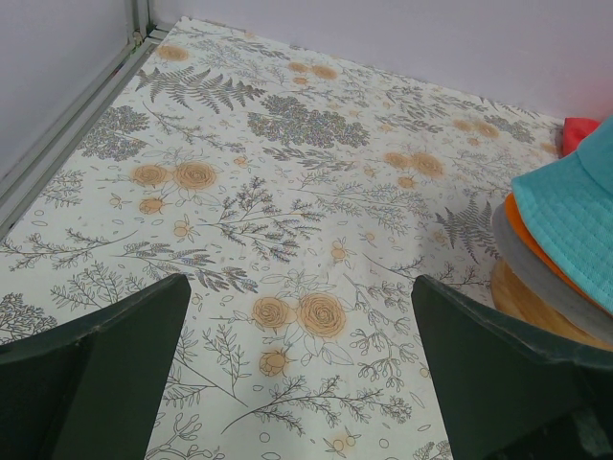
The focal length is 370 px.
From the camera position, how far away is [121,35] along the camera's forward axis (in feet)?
1.731

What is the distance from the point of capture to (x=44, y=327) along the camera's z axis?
0.789 ft

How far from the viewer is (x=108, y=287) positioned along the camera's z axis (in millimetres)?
267

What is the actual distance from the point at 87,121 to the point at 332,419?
0.367 meters

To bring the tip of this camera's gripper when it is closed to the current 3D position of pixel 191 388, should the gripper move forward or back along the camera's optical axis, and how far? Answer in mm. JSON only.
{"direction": "forward", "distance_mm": 88}

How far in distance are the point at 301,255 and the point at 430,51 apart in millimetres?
451

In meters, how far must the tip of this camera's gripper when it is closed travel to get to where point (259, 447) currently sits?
0.137

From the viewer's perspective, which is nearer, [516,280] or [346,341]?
[346,341]

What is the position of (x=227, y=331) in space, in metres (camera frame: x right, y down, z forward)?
(-0.059, 0.069, 0.268)

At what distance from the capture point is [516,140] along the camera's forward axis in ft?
1.851

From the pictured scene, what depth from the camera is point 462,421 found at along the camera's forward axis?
0.348 ft

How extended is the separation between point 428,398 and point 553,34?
581 mm

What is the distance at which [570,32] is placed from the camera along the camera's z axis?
552 millimetres

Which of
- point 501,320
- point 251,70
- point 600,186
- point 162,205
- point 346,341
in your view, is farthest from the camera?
point 251,70

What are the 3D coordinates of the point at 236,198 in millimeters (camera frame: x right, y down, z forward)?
(-69, -35, 352)

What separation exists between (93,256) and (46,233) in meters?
0.042

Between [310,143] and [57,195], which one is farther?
[310,143]

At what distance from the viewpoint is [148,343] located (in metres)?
0.114

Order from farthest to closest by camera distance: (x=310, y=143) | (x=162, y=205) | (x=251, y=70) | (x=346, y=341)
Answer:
1. (x=251, y=70)
2. (x=310, y=143)
3. (x=162, y=205)
4. (x=346, y=341)

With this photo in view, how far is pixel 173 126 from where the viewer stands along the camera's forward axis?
1.307 feet

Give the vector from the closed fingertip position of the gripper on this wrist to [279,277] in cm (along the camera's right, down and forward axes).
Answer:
(-2.1, 1.6, 15.8)

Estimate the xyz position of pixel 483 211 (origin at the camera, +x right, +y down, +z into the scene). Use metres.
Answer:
(0.202, -0.028, 0.430)

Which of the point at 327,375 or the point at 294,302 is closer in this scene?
the point at 327,375

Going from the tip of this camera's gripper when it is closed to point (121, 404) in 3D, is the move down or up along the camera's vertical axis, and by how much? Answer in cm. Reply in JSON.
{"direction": "down", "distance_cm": 2.6}

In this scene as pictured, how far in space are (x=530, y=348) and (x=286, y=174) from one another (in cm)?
33.2

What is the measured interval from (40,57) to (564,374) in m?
0.488

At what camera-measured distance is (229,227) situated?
0.329m
